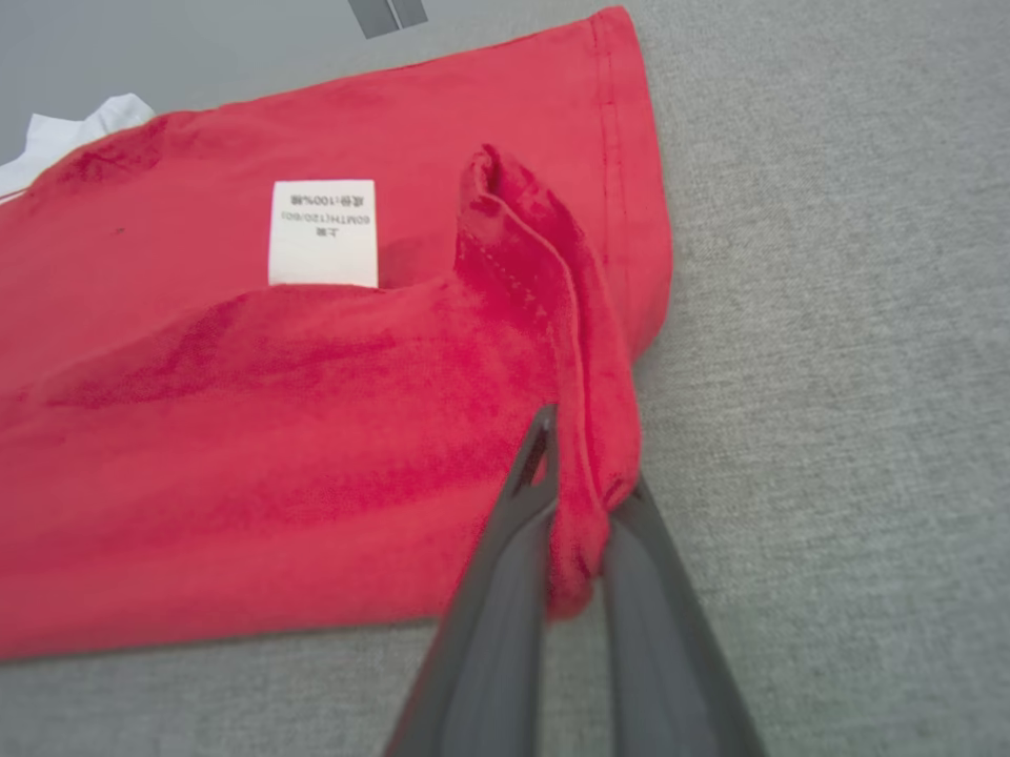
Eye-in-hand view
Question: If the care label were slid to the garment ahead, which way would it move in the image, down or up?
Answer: down

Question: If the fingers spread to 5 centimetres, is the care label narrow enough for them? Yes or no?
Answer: yes

